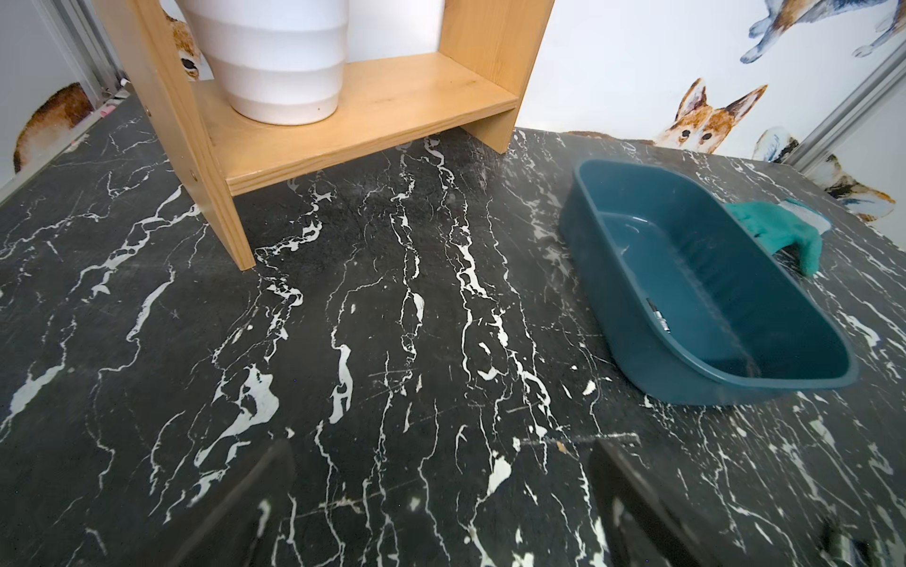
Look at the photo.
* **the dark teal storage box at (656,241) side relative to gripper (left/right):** right
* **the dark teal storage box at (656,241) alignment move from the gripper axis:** 25.5 cm right, 4.8 cm down
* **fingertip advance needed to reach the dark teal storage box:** 29.3 cm
